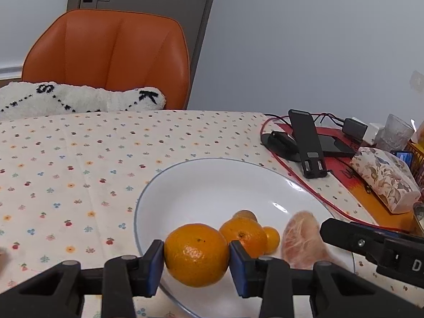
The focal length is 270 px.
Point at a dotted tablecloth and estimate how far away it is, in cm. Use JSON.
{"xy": [39, 165], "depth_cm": 28.5}
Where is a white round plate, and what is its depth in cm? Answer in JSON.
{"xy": [202, 176], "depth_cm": 28.9}
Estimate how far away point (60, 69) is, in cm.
63.5
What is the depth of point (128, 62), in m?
0.68
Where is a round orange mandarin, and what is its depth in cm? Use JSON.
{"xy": [196, 254], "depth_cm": 13.8}
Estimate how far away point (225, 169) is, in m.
0.30
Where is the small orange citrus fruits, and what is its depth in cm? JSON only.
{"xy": [247, 236], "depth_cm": 21.4}
